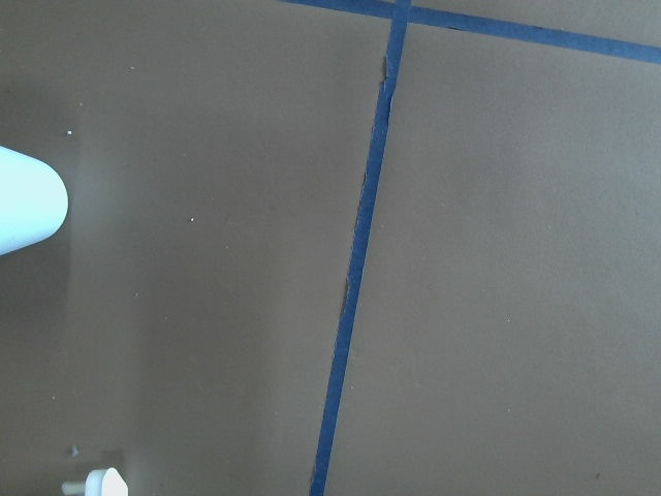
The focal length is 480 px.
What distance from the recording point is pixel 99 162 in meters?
0.322

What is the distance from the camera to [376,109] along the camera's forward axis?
0.315 m

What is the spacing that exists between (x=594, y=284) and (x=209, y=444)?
28.9 centimetres

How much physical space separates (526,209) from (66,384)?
0.341m

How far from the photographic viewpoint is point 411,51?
0.311m

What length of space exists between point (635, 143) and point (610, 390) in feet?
0.552

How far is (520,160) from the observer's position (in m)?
0.316

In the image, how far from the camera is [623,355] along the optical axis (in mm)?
327

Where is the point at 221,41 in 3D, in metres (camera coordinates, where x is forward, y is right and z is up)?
(0.313, -0.072, 0.134)

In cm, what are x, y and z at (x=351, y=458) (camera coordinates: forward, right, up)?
(33.8, 1.4, -15.0)

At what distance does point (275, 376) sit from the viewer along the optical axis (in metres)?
0.334

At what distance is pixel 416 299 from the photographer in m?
0.326

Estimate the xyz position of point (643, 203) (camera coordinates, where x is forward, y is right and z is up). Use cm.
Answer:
(31.7, 20.7, 2.9)

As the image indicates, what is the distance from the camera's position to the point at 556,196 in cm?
31.7

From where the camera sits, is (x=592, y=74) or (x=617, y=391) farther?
(x=617, y=391)

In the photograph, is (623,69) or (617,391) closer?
(623,69)

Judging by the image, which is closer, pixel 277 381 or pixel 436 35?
pixel 436 35

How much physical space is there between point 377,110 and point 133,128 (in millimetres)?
163

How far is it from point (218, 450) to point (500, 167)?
0.276 metres

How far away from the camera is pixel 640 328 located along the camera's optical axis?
0.325 m
